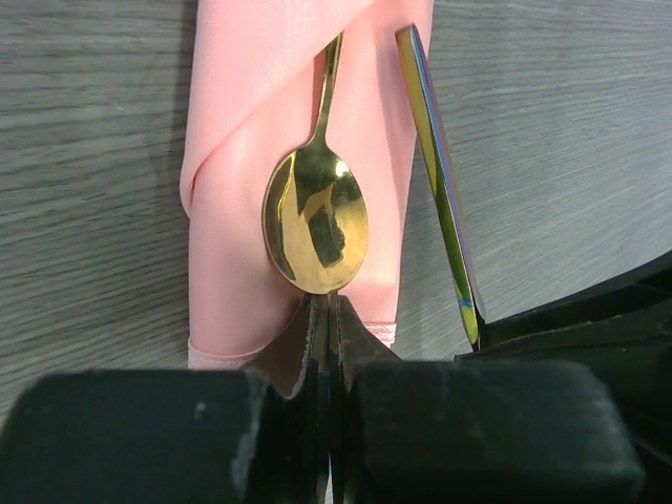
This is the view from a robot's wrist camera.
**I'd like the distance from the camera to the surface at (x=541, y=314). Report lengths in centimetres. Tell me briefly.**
Roughly 15.4 cm from the viewpoint.

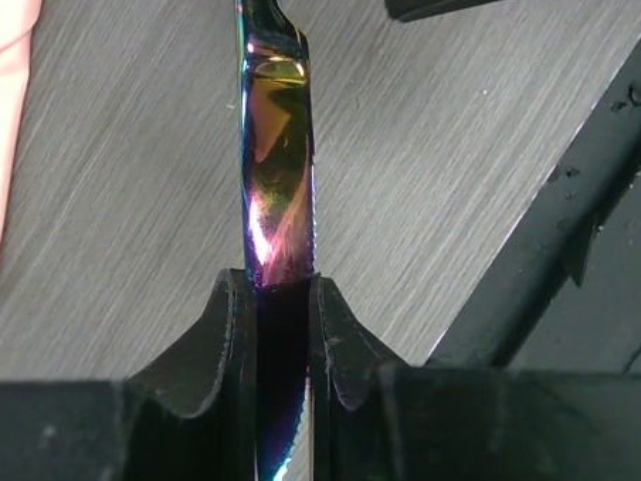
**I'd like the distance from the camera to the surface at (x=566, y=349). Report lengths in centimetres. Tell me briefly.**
Roughly 33.5 cm from the viewpoint.

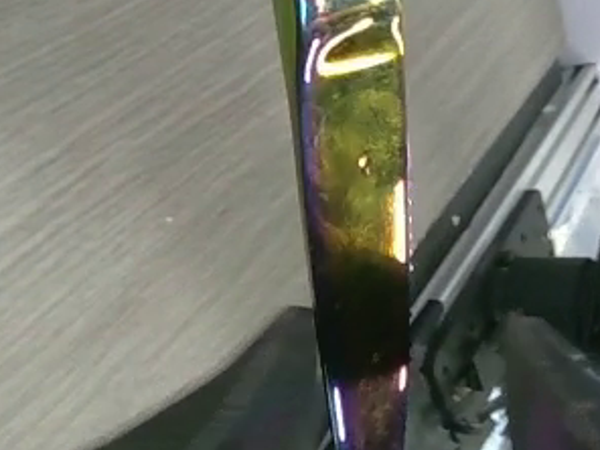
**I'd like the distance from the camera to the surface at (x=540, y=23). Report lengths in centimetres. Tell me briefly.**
Roughly 61.4 cm from the viewpoint.

